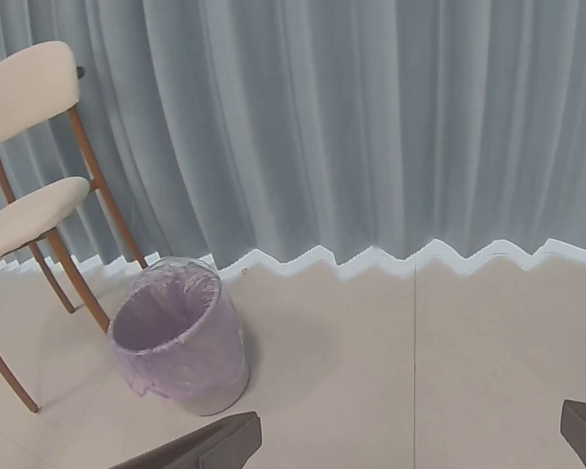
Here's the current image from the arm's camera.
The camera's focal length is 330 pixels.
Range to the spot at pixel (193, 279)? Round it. The spot at pixel (193, 279) sits about 68 cm away.
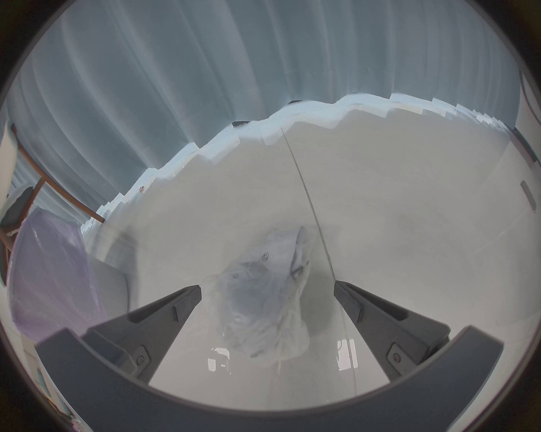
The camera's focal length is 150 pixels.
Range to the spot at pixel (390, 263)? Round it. The spot at pixel (390, 263) sits about 13 cm away.
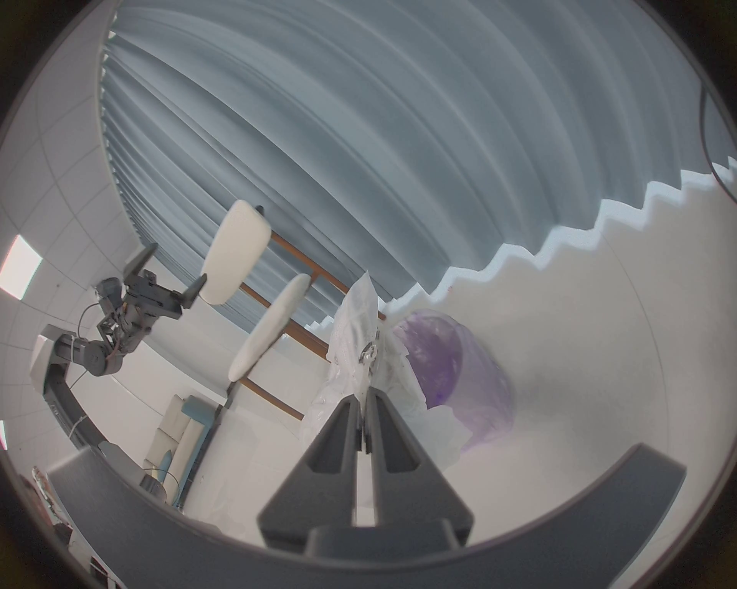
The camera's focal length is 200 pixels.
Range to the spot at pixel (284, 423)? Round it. The spot at pixel (284, 423) sits about 99 cm away.
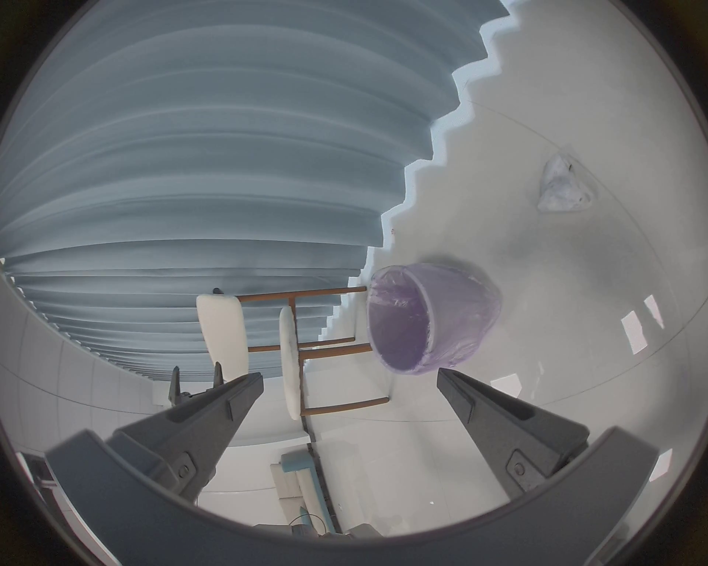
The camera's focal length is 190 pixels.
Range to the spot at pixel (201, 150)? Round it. The spot at pixel (201, 150) sits about 37 cm away.
